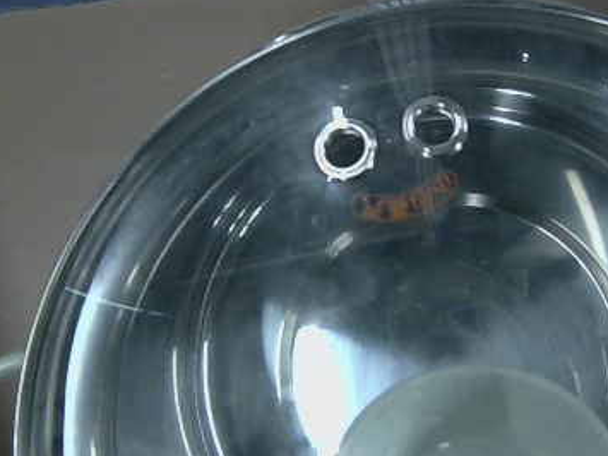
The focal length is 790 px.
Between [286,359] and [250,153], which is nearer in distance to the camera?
[250,153]

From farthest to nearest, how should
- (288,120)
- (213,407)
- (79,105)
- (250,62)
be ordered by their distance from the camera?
(79,105) > (213,407) > (288,120) > (250,62)

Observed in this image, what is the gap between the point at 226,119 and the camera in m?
0.221

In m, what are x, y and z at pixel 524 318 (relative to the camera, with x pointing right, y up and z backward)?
(0.082, -0.034, -0.289)

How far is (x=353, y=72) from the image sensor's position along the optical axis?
0.226 metres

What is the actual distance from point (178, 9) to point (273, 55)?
0.462 ft

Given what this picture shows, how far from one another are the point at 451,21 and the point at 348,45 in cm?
2.9

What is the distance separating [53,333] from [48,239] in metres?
0.150

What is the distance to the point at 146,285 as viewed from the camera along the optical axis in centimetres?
23.4

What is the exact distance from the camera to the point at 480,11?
0.677ft

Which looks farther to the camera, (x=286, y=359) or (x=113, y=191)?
(x=286, y=359)

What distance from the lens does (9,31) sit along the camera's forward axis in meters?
0.351

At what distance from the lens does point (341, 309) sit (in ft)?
0.974

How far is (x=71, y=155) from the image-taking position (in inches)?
13.88

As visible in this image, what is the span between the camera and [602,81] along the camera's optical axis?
0.699 ft

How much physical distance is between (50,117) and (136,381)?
154 mm

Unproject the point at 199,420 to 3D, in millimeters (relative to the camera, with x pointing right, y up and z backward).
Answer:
(-34, -64, -276)

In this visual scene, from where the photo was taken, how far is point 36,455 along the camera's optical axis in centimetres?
22.2

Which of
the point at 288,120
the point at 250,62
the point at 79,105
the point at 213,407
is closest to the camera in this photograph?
the point at 250,62

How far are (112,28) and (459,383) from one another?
0.241 m

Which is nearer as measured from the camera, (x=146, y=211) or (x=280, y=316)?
(x=146, y=211)

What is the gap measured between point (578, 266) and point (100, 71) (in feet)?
0.699

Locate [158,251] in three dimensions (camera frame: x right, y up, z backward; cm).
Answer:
(-4.1, -0.6, -23.2)
